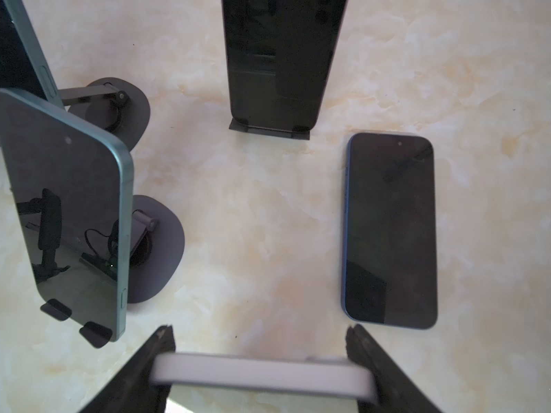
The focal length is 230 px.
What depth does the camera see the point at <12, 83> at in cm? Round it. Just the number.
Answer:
14
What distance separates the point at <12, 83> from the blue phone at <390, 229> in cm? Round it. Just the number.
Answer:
29
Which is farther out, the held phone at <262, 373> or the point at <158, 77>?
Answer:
point at <158, 77>
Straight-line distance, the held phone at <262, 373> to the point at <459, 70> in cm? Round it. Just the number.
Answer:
30
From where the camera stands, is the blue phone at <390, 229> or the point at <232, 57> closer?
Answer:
point at <232, 57>
